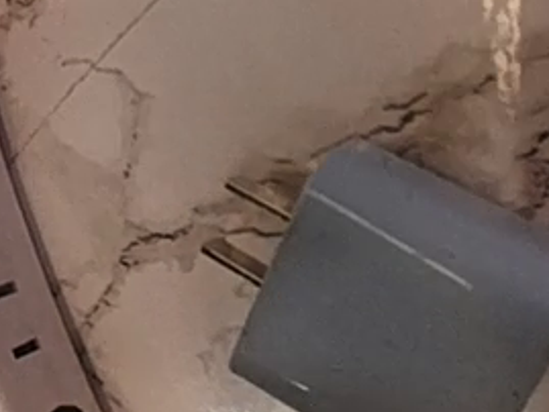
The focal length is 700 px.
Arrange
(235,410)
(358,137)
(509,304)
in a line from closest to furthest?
(509,304)
(358,137)
(235,410)

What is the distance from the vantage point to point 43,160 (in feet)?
0.496

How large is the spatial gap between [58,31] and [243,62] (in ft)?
0.149

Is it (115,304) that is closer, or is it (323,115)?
(323,115)

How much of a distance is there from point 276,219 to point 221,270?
0.016m

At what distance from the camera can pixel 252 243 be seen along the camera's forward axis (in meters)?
0.133

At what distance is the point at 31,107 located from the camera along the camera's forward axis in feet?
0.492

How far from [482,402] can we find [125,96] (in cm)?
8.9

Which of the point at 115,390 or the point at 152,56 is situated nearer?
the point at 152,56

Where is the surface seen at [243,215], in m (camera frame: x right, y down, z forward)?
(-0.006, 0.002, 0.133)

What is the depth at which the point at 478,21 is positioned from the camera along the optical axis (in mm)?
109

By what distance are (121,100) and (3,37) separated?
3.7 centimetres

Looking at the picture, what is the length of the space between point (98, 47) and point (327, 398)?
0.083m

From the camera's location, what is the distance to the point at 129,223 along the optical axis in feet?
0.474

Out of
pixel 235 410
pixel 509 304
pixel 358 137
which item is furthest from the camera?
pixel 235 410

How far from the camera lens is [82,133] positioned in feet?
0.476

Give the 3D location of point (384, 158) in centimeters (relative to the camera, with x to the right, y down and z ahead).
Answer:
(1.7, -0.7, 10.9)

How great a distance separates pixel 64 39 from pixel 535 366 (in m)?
0.111

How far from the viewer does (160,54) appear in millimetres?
134

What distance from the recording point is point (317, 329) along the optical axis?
0.101 m

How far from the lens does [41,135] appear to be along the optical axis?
150 mm

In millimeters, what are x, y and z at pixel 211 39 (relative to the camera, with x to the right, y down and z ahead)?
(-12, -31, 129)

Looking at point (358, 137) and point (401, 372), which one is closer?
point (401, 372)
